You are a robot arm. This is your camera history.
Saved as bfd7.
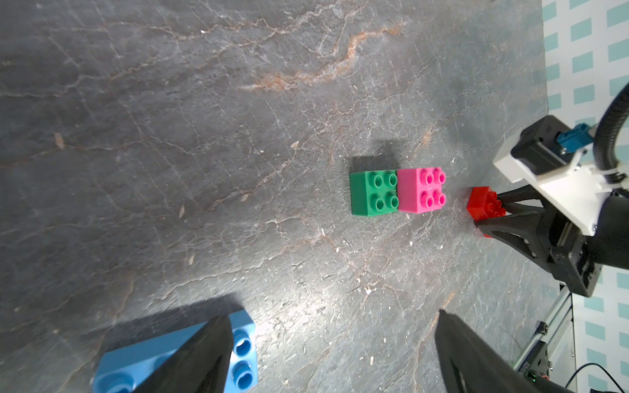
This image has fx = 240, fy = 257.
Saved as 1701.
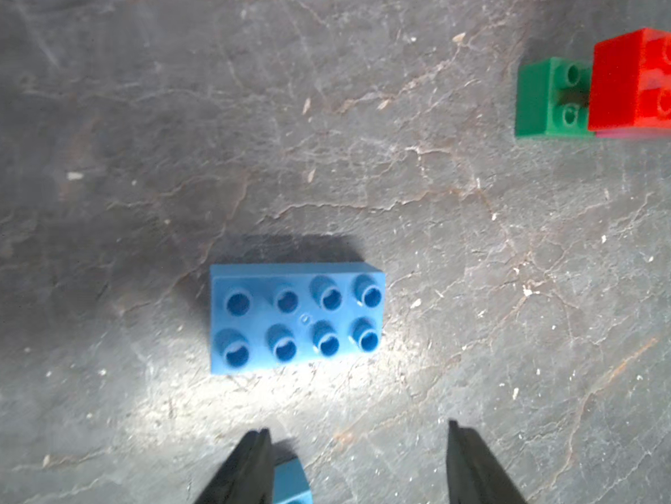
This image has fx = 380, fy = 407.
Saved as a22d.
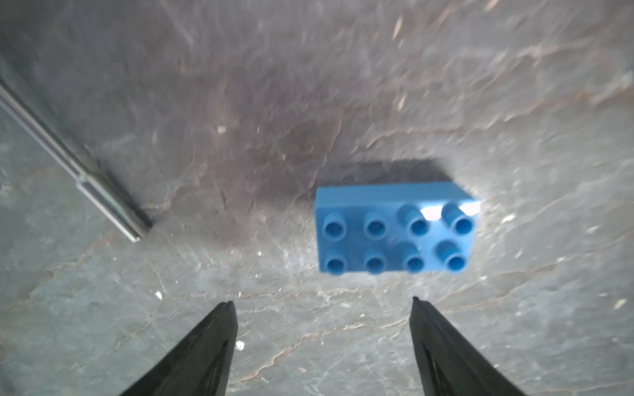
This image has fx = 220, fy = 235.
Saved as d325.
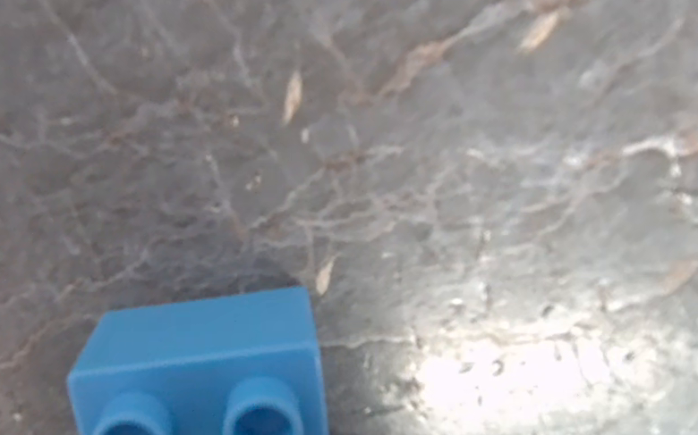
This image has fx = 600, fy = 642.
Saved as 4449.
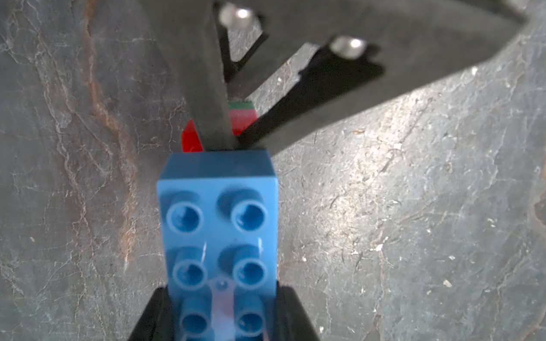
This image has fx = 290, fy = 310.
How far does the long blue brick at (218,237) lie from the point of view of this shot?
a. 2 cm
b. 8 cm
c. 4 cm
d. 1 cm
b. 8 cm
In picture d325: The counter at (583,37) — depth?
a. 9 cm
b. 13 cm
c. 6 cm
a. 9 cm
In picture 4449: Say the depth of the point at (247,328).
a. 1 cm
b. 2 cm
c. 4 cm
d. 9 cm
d. 9 cm
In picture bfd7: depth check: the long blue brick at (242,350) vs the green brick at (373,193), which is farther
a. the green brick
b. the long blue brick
a. the green brick
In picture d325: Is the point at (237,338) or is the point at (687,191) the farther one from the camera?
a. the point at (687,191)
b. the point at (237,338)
a. the point at (687,191)
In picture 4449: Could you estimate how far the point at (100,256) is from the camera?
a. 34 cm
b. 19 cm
b. 19 cm
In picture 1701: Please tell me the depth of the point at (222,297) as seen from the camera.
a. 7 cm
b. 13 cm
b. 13 cm
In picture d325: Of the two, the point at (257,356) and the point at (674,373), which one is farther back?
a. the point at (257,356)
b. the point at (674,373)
b. the point at (674,373)
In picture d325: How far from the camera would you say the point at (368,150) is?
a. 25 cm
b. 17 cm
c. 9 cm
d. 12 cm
c. 9 cm
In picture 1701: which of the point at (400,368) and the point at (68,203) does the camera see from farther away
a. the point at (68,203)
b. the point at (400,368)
b. the point at (400,368)
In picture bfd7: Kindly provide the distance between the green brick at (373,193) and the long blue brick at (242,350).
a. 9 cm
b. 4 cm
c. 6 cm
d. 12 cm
d. 12 cm
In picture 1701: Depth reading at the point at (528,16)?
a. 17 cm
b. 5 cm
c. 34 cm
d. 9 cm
a. 17 cm
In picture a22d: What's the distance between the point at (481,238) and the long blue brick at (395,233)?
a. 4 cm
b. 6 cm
b. 6 cm
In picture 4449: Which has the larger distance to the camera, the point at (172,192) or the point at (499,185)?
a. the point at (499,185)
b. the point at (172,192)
a. the point at (499,185)
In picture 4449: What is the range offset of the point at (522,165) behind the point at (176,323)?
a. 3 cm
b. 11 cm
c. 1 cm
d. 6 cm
b. 11 cm
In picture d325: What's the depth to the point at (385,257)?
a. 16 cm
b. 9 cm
b. 9 cm
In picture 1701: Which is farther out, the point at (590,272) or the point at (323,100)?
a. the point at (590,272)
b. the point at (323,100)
a. the point at (590,272)
